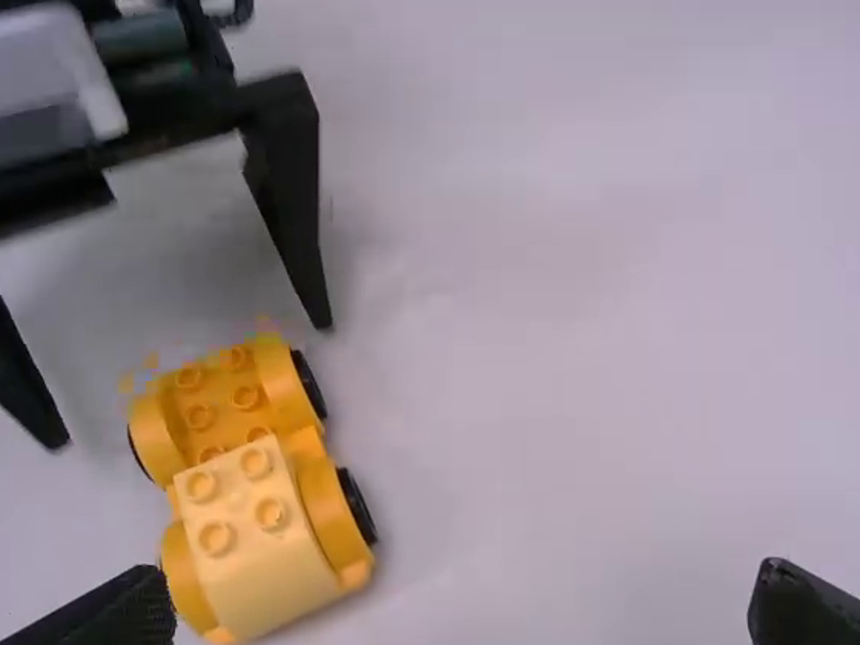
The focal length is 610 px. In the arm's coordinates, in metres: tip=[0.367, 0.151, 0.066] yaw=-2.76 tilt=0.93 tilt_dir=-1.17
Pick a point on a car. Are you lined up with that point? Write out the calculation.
Car: pixel (261, 539)
Spot straight below the gripper: (469, 642)
Offset right in the image ≈ -0.056 m
Offset up in the image ≈ 0.024 m
Image right, in the arm's axes = (cos(yaw), sin(yaw)) = (cos(-2.76), sin(-2.76)) = (-0.928, -0.372)
Image up, in the arm's axes = (-sin(yaw), cos(yaw)) = (0.372, -0.928)
Move = offset right * image right + offset up * image up = -0.056 * (-0.928, -0.372) + 0.024 * (0.372, -0.928) = (0.061, -0.001) m
Goal = tip + move = (0.367, 0.151) + (0.061, -0.001) = (0.428, 0.150) m
Distance to move = sqrt(0.061^2 + (-0.001)^2) = 0.061 m
Lined up (within 0.02 m)? 0.061 >= 0.02, so no
